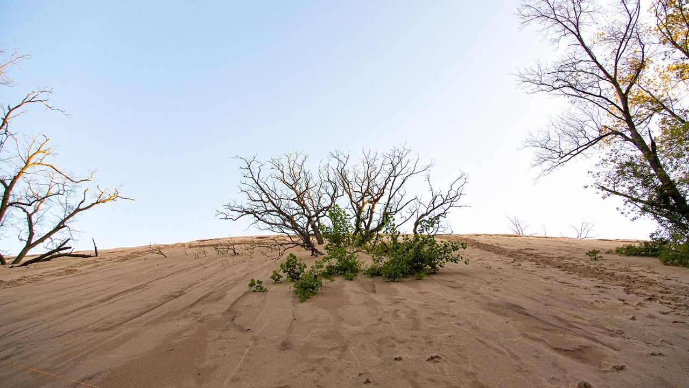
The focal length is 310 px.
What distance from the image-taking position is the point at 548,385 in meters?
2.48

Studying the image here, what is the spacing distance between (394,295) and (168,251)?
11924mm

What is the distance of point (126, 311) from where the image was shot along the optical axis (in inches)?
183

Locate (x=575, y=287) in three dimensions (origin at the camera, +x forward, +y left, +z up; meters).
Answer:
(5.25, -3.92, -1.58)

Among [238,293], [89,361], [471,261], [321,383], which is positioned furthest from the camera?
[471,261]

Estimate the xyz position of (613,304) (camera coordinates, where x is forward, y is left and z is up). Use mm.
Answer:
(4324, -3758, -1539)

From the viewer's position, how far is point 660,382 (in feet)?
8.28

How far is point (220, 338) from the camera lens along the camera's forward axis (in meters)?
3.43

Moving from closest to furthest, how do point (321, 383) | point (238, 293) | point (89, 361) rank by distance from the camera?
point (321, 383) → point (89, 361) → point (238, 293)

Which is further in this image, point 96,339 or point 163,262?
point 163,262

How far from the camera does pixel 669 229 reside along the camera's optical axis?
8914mm

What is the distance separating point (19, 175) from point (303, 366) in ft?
62.9

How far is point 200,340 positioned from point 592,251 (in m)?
9.35

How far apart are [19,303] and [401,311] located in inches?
275

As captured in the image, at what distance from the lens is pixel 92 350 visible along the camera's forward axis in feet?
10.9

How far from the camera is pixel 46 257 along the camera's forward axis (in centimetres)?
1213

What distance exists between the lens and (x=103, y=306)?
504cm

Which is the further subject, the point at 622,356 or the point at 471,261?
the point at 471,261

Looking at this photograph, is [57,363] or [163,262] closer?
[57,363]

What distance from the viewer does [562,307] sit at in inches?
166

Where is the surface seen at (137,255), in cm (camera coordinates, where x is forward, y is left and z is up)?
(1273, 852, -251)

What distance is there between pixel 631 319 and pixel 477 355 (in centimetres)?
238

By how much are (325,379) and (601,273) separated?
6456 mm
